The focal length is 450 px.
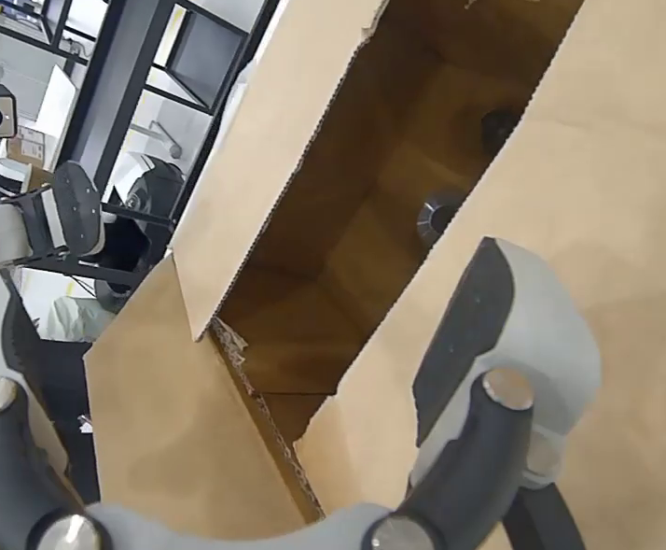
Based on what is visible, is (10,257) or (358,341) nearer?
(10,257)

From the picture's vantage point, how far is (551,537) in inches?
3.29

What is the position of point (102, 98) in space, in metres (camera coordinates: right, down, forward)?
(-0.408, -0.305, 0.715)

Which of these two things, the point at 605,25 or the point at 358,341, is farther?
the point at 358,341

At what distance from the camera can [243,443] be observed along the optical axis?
8.87 inches

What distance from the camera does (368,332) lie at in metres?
0.378

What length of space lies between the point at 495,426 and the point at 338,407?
13.4 centimetres

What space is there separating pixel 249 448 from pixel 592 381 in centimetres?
17.3

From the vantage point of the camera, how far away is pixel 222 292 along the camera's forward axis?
25.6 centimetres

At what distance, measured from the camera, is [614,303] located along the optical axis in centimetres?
14.4

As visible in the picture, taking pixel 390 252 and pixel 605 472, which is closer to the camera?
pixel 605 472

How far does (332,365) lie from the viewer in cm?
30.7

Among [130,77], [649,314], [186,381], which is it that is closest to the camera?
[649,314]

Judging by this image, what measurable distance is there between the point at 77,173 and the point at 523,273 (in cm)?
26.7

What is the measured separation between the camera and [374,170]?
0.379m

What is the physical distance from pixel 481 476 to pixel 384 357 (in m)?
0.122

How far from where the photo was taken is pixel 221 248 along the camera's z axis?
263mm

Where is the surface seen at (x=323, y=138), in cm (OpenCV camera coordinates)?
(-0.8, -10.1, 33.5)

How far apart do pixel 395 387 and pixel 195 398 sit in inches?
4.81

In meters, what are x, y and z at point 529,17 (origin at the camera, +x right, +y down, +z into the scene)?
(0.097, -0.125, 0.219)

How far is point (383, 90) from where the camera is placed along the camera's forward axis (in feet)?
1.115

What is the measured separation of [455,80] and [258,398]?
275 millimetres

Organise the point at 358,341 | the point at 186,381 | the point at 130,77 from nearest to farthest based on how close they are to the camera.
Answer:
the point at 186,381
the point at 358,341
the point at 130,77
